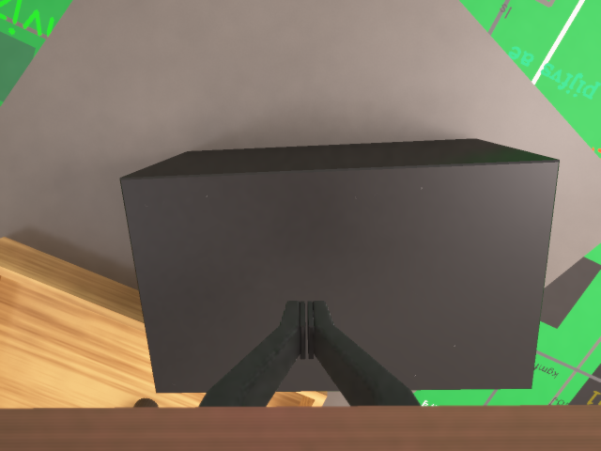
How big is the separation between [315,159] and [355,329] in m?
0.079

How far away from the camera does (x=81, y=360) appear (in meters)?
0.307

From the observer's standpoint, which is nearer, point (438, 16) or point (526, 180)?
point (526, 180)

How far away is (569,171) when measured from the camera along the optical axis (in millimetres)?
257

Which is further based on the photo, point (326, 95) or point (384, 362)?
point (326, 95)

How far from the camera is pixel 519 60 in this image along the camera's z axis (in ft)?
0.791

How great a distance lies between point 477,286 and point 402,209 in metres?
0.047

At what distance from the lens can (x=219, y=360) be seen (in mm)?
195

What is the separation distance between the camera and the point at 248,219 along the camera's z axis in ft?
0.576

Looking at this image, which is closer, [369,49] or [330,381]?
[330,381]

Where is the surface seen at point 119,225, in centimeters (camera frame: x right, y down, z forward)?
(-11.8, 0.0, 27.9)

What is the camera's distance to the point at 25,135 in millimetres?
265

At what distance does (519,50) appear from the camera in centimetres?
23.9

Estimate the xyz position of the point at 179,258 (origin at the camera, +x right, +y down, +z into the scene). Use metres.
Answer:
(-0.051, 0.014, 0.182)

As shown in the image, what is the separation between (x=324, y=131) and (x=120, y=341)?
20.3 centimetres

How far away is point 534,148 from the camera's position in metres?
0.254

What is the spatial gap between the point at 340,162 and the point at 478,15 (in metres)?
0.129
